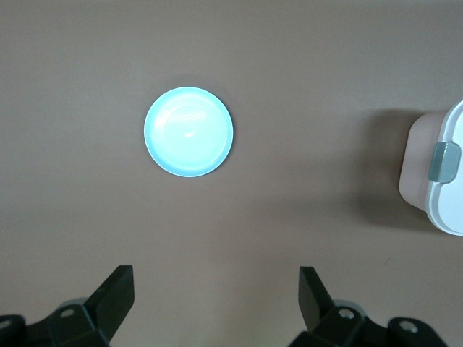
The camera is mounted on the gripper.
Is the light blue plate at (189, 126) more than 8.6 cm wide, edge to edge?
Yes.
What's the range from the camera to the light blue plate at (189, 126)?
59.2 cm.
